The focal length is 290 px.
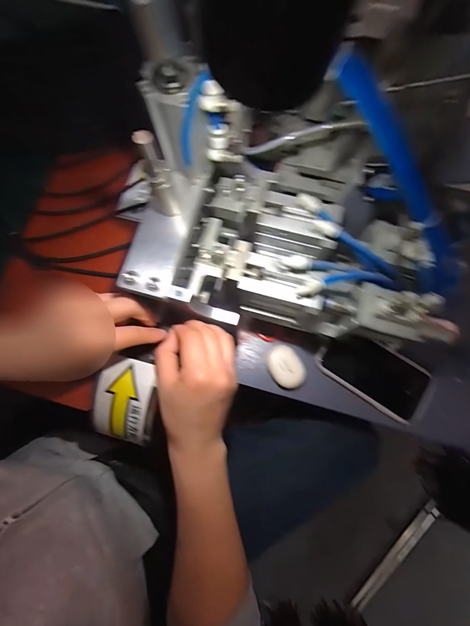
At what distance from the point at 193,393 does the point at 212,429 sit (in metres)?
0.04

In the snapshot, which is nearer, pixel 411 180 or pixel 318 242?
pixel 411 180

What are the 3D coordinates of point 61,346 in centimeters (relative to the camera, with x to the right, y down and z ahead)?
(-15.3, 2.9, 25.6)

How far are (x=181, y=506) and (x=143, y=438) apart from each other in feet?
0.25

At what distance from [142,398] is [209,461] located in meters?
0.09

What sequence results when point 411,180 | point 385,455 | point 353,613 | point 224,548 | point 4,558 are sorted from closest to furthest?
1. point 4,558
2. point 411,180
3. point 224,548
4. point 385,455
5. point 353,613

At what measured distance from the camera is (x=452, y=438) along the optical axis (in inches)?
15.96

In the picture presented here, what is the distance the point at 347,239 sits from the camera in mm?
279

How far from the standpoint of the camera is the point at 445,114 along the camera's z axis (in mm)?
203

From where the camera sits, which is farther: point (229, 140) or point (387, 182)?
point (229, 140)

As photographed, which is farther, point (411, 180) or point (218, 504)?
point (218, 504)

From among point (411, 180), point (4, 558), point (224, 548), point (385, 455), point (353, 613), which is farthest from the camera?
point (353, 613)

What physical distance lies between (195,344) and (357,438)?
0.34 meters

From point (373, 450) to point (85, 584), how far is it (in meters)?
0.40

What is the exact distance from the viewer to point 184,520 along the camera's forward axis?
0.869 feet

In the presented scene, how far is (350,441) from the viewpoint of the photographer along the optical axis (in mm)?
457

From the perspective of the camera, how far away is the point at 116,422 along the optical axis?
0.963ft

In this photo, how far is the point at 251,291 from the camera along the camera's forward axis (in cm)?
28.3

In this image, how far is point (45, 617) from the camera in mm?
166

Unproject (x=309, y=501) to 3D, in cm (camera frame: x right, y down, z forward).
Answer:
(11.3, 28.7, 44.2)

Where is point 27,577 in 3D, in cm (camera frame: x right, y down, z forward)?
(-13.1, 16.7, 18.4)

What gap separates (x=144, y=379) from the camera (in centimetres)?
28.3

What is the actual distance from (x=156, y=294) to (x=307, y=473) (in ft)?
1.26
